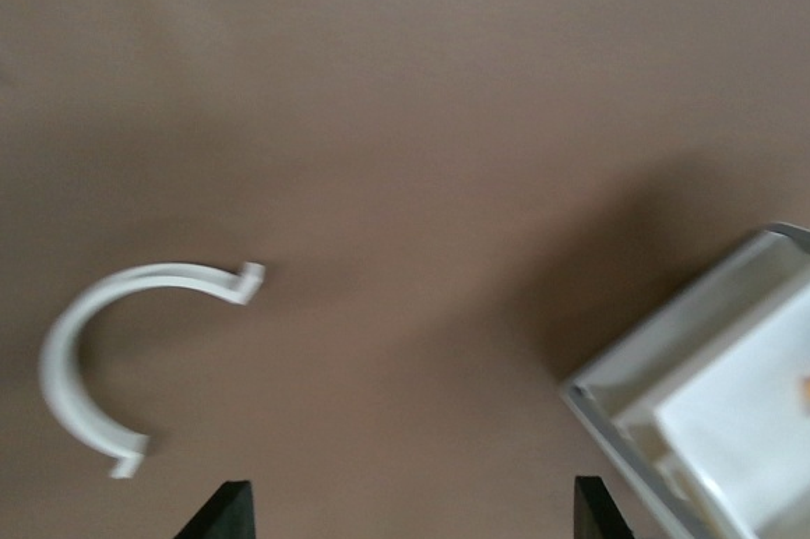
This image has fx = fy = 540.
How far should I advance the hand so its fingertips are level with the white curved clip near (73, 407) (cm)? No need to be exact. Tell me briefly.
About 22 centimeters along the axis.
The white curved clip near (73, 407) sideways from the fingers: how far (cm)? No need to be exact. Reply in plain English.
Roughly 26 centimeters to the left for the white curved clip near (73, 407).
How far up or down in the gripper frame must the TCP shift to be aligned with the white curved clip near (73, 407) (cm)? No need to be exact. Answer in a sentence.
The up/down move of the end effector in its own frame that lines it up with the white curved clip near (73, 407) is 5 centimeters down.
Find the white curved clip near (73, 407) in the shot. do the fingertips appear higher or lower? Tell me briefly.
The fingertips are lower in the shot.
